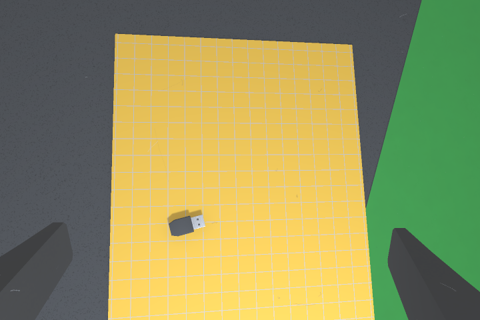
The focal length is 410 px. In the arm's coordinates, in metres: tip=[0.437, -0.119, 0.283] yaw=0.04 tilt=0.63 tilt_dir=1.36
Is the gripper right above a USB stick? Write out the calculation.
USB stick: pixel (186, 225)
Going straight down, the gripper lands at: (199, 236)
Error right in the picture ≈ -0.015 m
Error up in the picture ≈ 0.011 m
Picture right, in the arm's axes = (cos(yaw), sin(yaw)) = (cos(0.04), sin(0.04)) = (0.999, 0.040)
Picture up, in the arm's axes = (-sin(yaw), cos(yaw)) = (-0.040, 0.999)
Move = error right × picture right + error up × picture up = -0.015 × (0.999, 0.040) + 0.011 × (-0.040, 0.999) = (-0.015, 0.010) m
Goal = tip + move = (0.437, -0.119) + (-0.015, 0.010) = (0.422, -0.109) m
Length of the move = √((-0.015)² + 0.010²) = 0.018 m
Lined up (within 0.02 m)? 0.018 < 0.02, so yes
